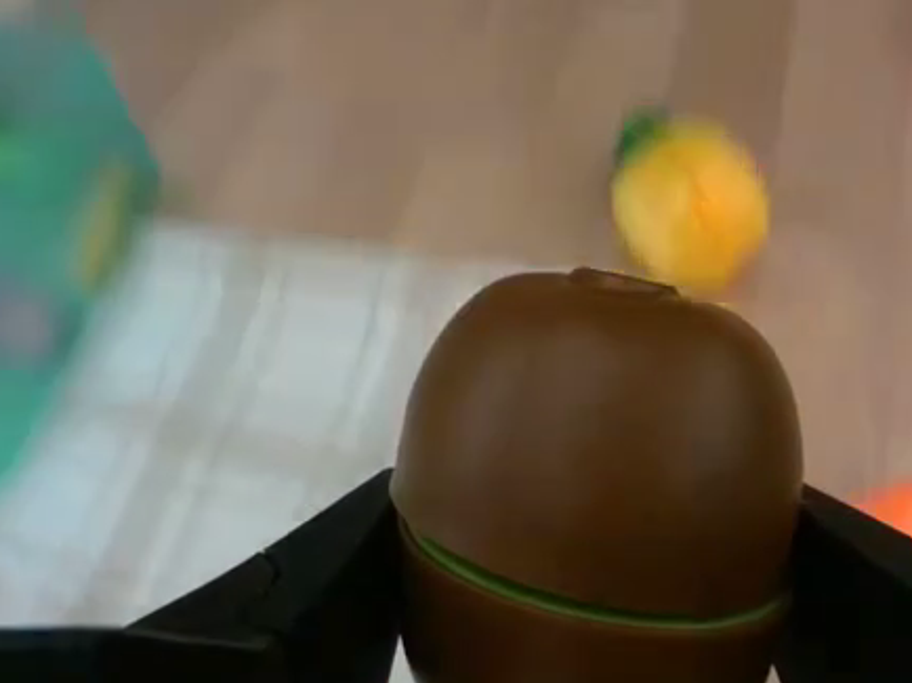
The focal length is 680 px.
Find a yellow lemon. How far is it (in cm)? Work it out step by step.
Location: (688, 188)
Opposite edges: (613, 193), (768, 218)
Size in pixels = sqrt((768 - 613)^2 + (218 - 193)^2) = 157 px
Actual size ≈ 5.1 cm
Depth = focal length * actual size / size in pixels = 680 * 5.1 / 157 = 22.1 cm
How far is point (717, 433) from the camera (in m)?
0.07
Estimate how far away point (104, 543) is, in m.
0.23
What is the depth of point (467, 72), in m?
0.31
